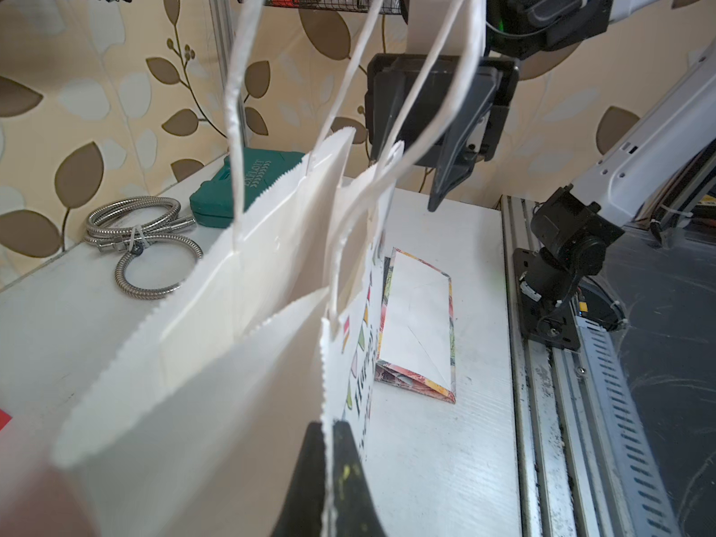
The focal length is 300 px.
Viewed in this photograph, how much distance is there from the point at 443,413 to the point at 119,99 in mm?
714

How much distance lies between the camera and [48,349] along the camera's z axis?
336 millimetres

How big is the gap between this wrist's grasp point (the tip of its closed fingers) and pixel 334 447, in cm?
1.7

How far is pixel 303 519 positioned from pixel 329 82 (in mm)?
805

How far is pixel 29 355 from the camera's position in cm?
32.9

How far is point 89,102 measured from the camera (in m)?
0.466

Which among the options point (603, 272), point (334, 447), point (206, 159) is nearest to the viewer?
point (334, 447)

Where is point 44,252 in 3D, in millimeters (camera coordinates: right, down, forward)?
(-521, -25, 447)

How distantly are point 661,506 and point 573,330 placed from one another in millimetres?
187

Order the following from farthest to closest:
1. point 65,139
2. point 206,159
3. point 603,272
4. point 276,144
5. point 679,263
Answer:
point 276,144 → point 206,159 → point 679,263 → point 603,272 → point 65,139

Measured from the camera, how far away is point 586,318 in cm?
48.0

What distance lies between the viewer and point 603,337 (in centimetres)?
45.6

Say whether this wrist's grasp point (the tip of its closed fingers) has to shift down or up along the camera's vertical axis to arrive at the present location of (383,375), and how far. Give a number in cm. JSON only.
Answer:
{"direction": "down", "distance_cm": 7.1}

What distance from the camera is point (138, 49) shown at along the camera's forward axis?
0.523 metres

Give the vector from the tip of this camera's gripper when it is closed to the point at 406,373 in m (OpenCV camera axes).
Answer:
(0.065, 0.067, 0.272)

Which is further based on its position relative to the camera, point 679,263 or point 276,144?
point 276,144

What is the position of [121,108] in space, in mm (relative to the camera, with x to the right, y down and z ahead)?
(-442, -279, 516)

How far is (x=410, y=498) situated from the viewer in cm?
28.6

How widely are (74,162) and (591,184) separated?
2.517ft

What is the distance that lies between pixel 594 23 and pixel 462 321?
12.62 inches

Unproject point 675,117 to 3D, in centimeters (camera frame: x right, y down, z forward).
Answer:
(32.1, -14.4, 33.9)

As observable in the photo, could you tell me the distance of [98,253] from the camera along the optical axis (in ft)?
1.509

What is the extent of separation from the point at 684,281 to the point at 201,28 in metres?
1.052

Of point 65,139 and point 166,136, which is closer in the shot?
point 65,139

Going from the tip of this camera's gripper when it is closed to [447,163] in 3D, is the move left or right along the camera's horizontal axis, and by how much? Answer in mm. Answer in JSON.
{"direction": "right", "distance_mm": 66}

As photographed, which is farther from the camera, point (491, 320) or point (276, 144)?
point (276, 144)

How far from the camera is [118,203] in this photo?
53.5 centimetres
